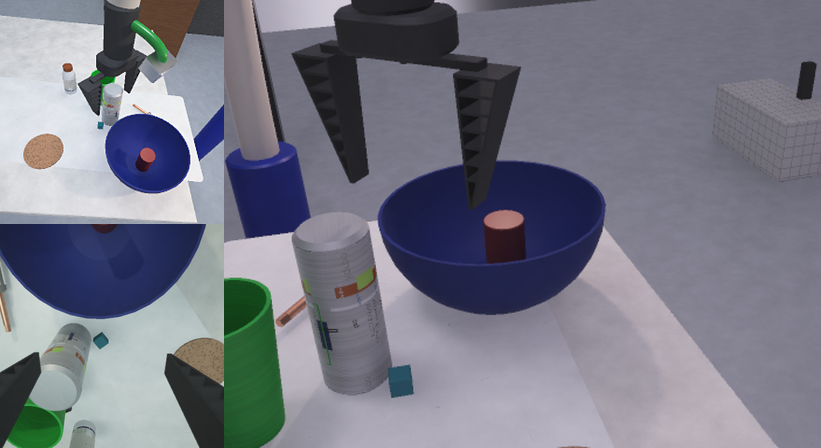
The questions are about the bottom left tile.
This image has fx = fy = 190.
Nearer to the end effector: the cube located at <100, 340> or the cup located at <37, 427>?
That would be the cube.

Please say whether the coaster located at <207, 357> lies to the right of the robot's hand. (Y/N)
Y

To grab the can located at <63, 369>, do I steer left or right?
Should be left.

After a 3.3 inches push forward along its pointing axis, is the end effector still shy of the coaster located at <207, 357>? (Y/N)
Y

